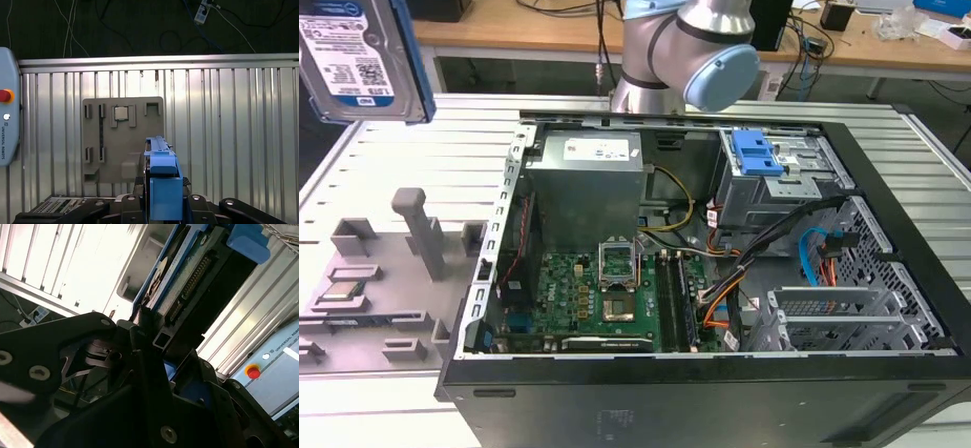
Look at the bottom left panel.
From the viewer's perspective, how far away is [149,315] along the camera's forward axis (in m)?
0.144

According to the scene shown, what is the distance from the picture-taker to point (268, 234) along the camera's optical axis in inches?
16.47

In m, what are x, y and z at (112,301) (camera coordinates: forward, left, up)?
(0.490, 0.082, 0.078)

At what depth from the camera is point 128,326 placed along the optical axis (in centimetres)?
12.5

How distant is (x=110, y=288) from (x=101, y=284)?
0.79 inches

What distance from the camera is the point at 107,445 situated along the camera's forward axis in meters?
0.059

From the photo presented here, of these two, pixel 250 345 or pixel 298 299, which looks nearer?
pixel 298 299

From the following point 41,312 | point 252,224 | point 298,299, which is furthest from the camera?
point 41,312

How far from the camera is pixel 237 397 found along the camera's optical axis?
112mm

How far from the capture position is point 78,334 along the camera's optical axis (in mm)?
93

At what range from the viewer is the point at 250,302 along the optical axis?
492 mm

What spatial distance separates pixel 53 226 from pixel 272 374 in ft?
1.992

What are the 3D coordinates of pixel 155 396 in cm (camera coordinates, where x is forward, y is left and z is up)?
(7.6, -0.2, -2.1)

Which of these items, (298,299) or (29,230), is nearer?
(29,230)

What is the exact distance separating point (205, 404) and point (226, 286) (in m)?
0.055

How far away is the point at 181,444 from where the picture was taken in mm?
63

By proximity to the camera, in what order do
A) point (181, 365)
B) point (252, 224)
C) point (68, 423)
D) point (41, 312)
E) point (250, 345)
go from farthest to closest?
1. point (41, 312)
2. point (250, 345)
3. point (181, 365)
4. point (252, 224)
5. point (68, 423)

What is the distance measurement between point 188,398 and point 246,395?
3.1 cm

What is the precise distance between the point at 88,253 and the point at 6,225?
0.511 ft

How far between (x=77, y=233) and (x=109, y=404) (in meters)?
0.430

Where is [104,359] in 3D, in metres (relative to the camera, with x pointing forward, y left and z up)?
(0.109, 0.023, -0.012)

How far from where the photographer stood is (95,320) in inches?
4.19

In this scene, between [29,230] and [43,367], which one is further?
[29,230]
